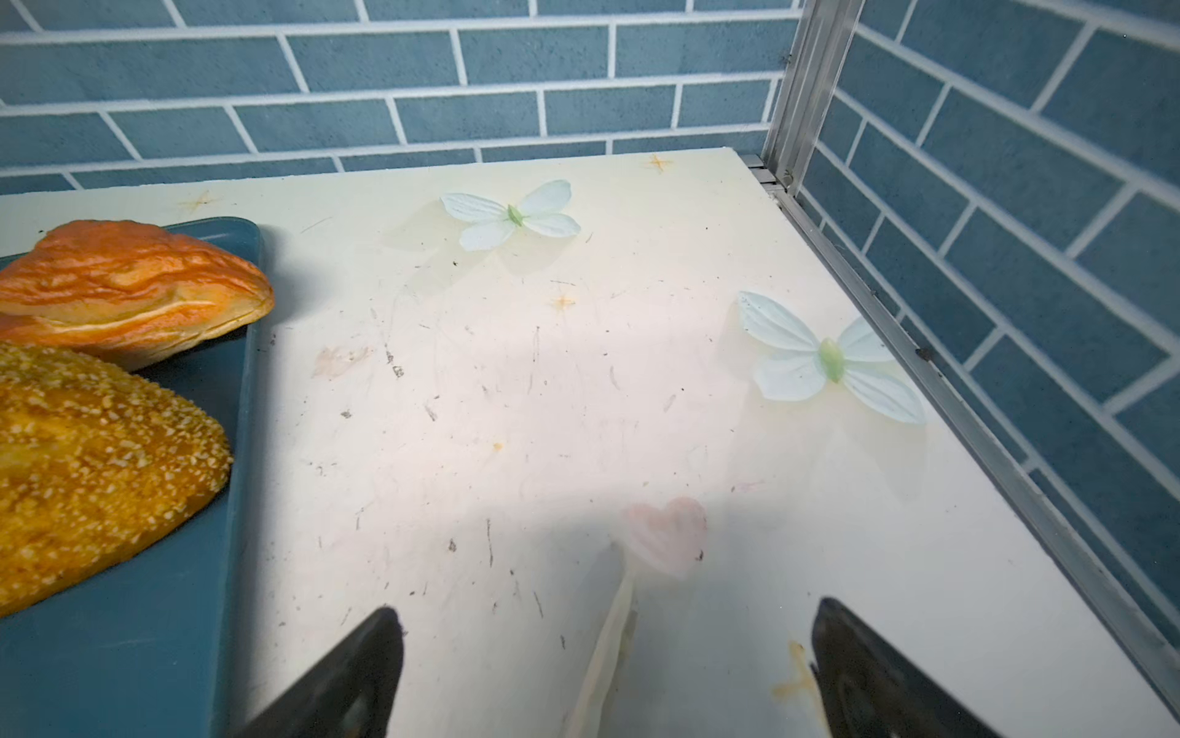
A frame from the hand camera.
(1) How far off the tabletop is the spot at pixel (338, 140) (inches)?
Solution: 0.7in.
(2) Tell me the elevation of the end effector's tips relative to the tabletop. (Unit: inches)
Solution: 2.7in.
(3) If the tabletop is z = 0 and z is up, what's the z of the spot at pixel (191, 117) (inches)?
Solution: 1.5in.
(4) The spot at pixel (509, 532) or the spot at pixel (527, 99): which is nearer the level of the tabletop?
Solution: The spot at pixel (509, 532).
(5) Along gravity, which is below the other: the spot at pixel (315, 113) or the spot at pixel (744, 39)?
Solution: The spot at pixel (315, 113).
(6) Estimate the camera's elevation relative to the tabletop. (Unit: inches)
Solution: 6.8in.
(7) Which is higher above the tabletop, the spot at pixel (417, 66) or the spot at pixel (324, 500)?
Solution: The spot at pixel (417, 66).
